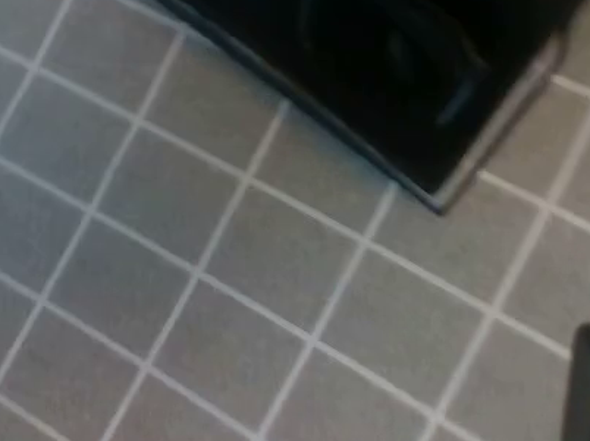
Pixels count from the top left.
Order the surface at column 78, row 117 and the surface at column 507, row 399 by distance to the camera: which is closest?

surface at column 507, row 399

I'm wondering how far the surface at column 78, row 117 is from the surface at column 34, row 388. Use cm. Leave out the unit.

10.5

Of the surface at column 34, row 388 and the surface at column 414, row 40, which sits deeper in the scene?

surface at column 34, row 388

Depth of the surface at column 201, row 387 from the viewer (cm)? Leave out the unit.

31.8

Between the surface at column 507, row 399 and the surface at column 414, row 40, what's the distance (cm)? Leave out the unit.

11.9

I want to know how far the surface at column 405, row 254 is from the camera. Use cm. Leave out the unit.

30.5

